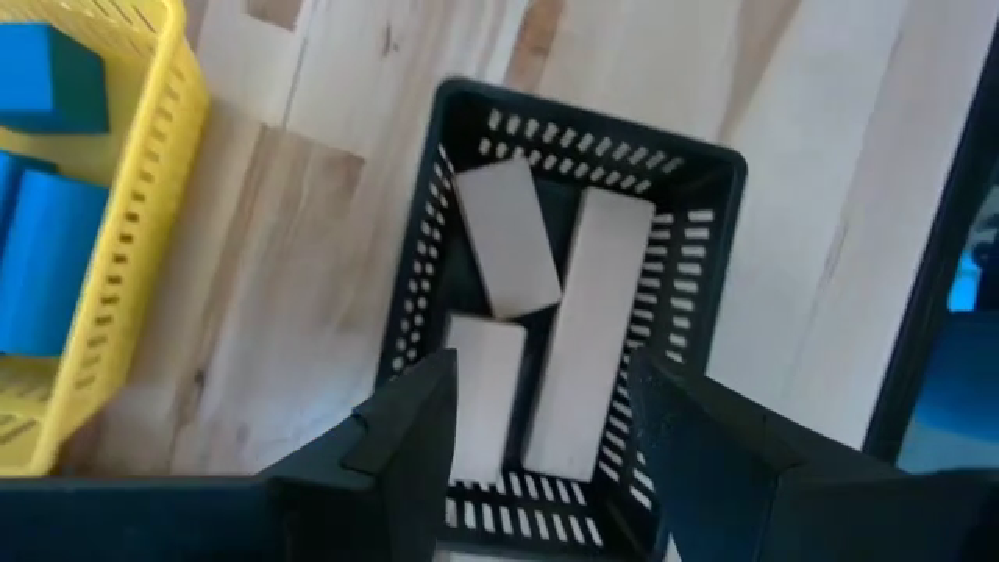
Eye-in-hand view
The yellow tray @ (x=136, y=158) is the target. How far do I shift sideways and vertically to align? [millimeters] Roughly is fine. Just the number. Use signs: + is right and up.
(-120, 40)
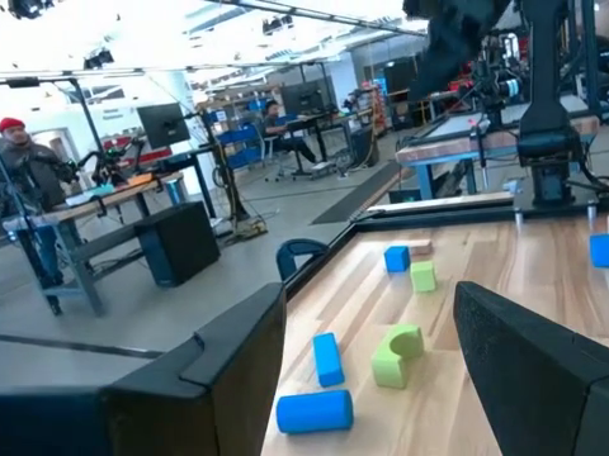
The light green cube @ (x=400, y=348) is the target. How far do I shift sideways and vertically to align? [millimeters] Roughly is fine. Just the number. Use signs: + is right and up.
(51, -196)
